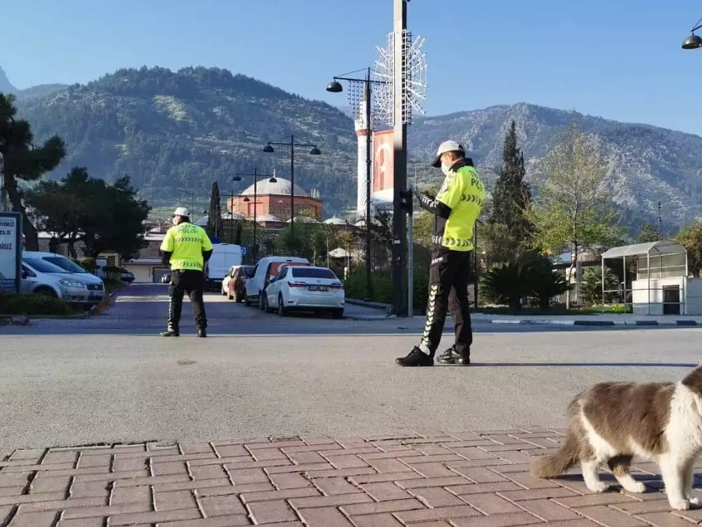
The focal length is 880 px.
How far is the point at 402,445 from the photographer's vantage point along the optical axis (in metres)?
5.10

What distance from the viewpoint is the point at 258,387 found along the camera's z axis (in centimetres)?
740

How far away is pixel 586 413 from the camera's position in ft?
12.8

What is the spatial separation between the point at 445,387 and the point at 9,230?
16.2 m

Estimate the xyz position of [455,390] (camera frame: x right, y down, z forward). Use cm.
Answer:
(87, 106, 725)

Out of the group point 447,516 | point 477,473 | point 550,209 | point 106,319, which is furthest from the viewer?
point 550,209

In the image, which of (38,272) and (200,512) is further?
(38,272)

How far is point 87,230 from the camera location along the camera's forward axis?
67.2m

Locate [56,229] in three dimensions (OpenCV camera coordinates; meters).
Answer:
(-20.07, -2.28, 61.75)

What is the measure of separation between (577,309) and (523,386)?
23.7m

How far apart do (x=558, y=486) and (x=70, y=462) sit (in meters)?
2.56

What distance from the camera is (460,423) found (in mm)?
5808

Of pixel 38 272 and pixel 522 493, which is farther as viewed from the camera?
pixel 38 272

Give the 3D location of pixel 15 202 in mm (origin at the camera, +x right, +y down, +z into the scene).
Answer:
(-13562, -2463, 36768)

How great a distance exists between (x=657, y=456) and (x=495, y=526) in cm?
77

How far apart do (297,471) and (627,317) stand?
20.7 metres

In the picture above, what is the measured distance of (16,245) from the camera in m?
21.1

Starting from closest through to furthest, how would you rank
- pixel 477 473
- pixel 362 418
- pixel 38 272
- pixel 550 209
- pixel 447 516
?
pixel 447 516, pixel 477 473, pixel 362 418, pixel 38 272, pixel 550 209

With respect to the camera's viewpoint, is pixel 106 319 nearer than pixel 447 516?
No

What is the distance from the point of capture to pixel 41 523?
11.9 ft

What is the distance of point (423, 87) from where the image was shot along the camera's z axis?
22408 millimetres

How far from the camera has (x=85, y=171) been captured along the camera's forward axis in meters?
73.6

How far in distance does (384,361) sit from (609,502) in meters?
5.85
